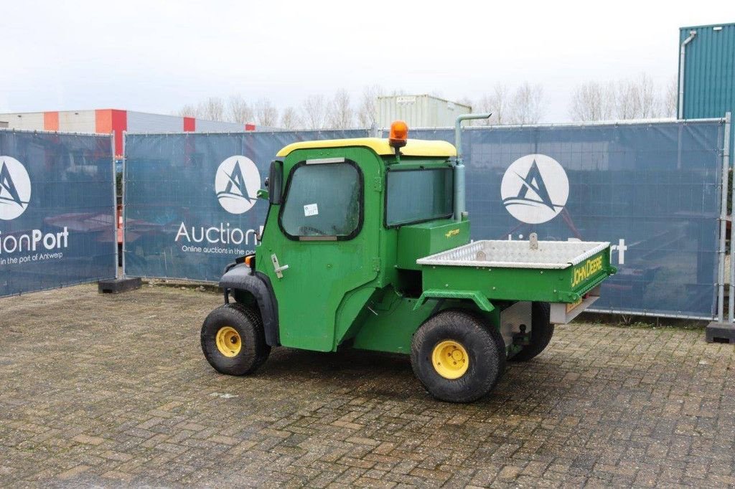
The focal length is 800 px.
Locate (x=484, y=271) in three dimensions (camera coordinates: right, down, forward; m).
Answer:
(0.90, 0.21, 6.20)

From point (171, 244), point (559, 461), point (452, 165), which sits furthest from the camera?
point (171, 244)

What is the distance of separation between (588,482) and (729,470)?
940mm

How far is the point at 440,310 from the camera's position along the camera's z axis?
6.52 m

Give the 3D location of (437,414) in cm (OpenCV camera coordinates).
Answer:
(54, 131, 617)

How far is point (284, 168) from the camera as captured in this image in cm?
697

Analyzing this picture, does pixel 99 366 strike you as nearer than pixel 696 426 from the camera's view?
No

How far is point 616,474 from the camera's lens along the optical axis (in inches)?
196

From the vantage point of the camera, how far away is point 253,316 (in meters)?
7.26

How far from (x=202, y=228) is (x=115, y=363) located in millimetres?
4207

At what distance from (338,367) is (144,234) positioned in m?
5.89

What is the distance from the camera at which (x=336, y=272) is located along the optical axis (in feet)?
22.2

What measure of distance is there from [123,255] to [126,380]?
18.8 ft

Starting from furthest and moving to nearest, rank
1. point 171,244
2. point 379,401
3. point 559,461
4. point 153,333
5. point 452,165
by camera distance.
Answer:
point 171,244
point 153,333
point 452,165
point 379,401
point 559,461

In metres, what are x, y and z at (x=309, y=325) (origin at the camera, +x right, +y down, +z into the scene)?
(-0.50, 0.70, 6.96)

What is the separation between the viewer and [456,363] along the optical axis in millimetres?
6402

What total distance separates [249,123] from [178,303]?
139ft

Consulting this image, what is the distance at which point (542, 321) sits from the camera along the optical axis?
7.56 meters

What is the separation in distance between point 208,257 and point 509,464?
24.8 feet

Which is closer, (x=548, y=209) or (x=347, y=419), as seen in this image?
(x=347, y=419)

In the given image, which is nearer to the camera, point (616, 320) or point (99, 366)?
point (99, 366)

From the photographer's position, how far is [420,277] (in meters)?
6.99

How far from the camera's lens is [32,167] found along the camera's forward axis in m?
10.7
